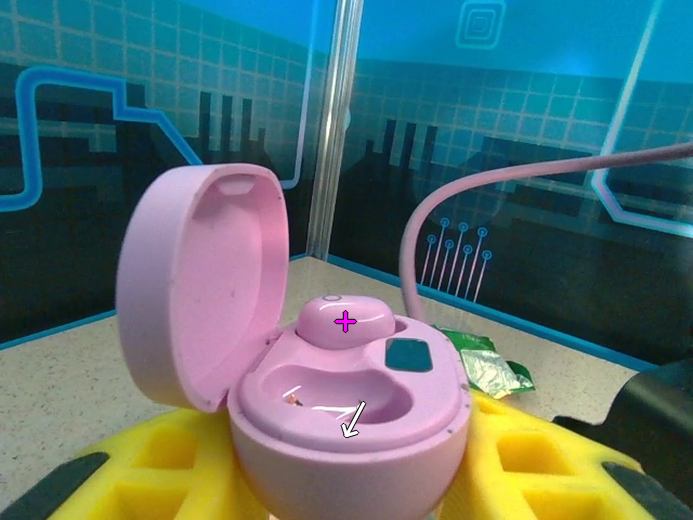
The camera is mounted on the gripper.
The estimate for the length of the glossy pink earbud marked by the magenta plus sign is 2.1 centimetres.
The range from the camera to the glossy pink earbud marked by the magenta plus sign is 8.6 centimetres.
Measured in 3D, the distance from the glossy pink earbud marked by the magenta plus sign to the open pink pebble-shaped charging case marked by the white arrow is 3.3 centimetres.
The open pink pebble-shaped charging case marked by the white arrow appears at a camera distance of 5.4 centimetres.
